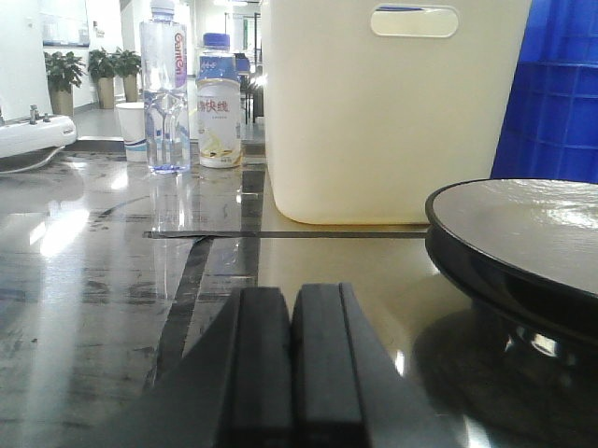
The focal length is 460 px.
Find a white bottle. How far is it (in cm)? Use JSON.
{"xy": [220, 103], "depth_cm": 64.5}
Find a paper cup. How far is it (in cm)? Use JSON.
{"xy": [131, 131], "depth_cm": 68.4}
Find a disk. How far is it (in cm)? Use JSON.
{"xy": [523, 224], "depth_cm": 31.6}
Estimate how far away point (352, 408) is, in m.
0.07
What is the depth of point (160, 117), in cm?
61.3
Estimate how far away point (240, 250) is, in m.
0.40
